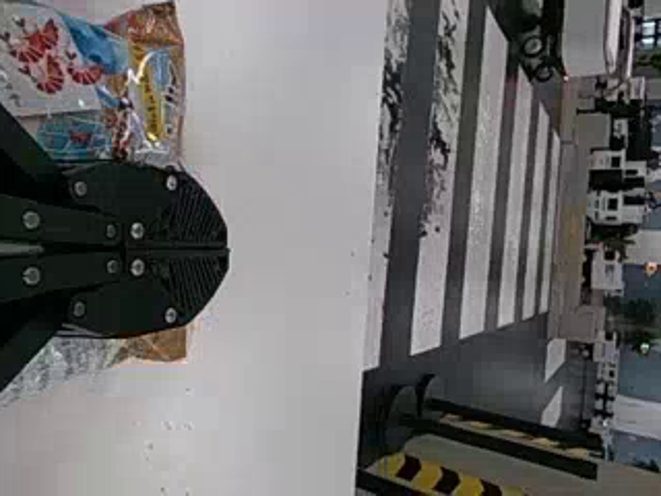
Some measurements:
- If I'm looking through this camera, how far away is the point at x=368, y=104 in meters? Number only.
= 0.42
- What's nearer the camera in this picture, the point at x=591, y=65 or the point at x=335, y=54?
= point at x=335, y=54
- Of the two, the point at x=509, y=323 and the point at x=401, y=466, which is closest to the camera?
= point at x=401, y=466
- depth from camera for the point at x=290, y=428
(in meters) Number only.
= 0.36
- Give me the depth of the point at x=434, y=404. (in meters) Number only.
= 2.42
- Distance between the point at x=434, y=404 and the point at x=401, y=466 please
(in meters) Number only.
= 0.43
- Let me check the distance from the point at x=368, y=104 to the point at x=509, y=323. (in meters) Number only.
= 3.94
